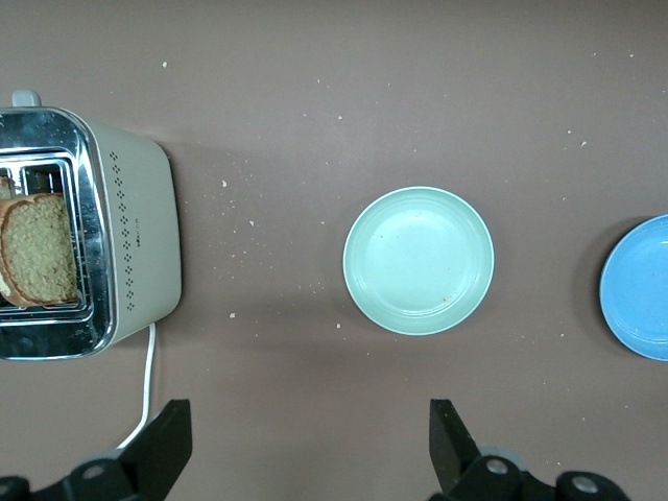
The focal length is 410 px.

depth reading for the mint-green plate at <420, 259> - 54.8 cm
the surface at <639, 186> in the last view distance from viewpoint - 53.1 cm
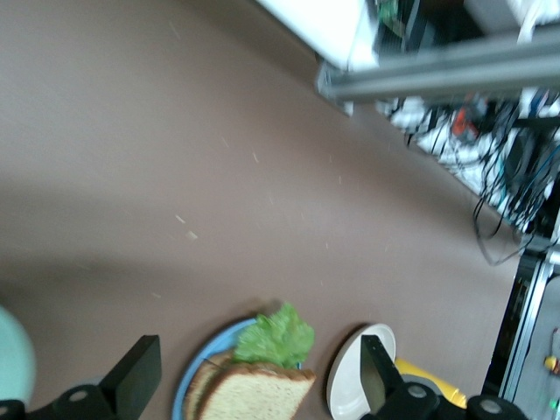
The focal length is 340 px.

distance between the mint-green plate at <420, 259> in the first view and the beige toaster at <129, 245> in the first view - 35.4 cm
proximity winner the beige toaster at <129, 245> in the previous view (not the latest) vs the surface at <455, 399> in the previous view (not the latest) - The beige toaster at <129, 245> in the previous view (not the latest)
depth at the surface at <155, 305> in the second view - 37.5 cm
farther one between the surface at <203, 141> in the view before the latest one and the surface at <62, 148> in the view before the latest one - The surface at <203, 141> in the view before the latest one
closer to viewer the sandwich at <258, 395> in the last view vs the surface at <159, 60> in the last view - The surface at <159, 60> in the last view
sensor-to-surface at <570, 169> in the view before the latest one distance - 53.3 cm
